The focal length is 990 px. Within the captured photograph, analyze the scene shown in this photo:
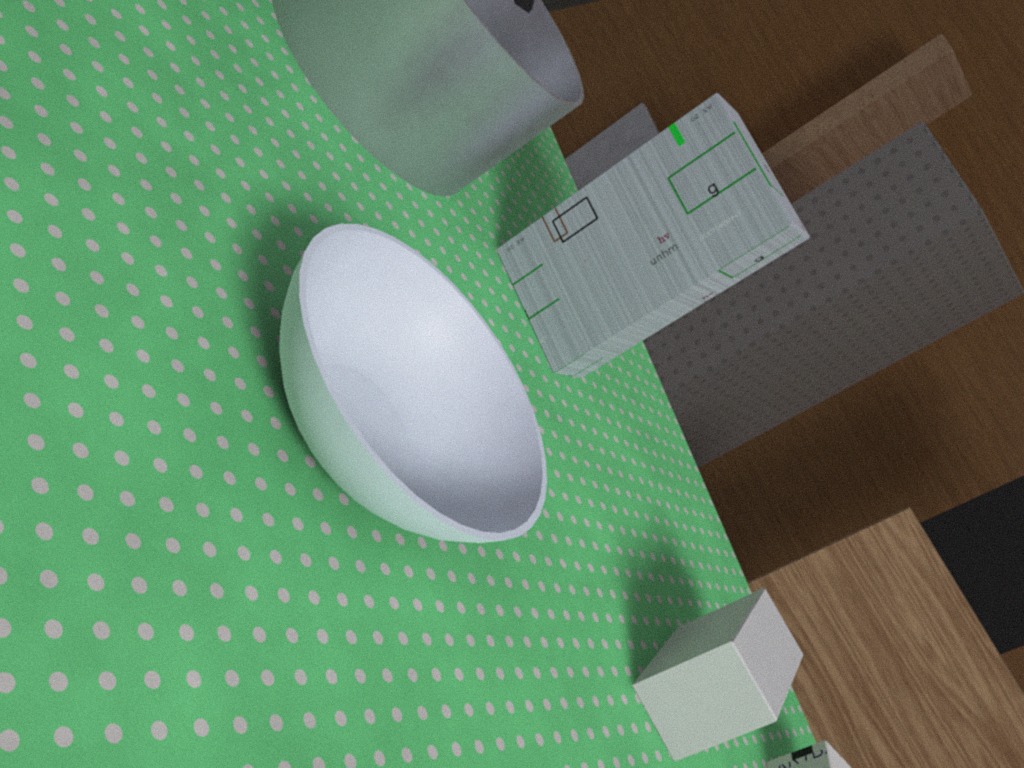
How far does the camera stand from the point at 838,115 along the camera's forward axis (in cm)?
291.8

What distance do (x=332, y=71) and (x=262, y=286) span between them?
178mm

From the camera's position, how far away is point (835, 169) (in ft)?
10.220

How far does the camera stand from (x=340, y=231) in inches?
14.98

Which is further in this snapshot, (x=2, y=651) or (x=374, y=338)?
(x=374, y=338)

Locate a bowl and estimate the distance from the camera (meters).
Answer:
[408, 391], 0.435 meters

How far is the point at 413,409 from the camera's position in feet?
1.422

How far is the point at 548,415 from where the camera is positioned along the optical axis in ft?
1.837

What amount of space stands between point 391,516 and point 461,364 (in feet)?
0.379

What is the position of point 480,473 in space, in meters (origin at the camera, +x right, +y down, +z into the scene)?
(-0.013, 0.038, 0.422)

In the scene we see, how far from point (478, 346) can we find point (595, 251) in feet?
0.554

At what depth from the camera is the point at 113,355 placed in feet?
1.032

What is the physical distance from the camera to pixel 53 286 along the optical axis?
30.9 cm

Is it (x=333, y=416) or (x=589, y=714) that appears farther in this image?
(x=589, y=714)

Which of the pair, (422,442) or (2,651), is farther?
(422,442)

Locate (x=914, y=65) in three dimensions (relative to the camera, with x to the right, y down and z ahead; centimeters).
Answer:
(114.9, -90.9, 282.0)

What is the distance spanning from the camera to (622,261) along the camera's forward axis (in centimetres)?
57.8

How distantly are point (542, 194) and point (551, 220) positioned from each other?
0.532 ft
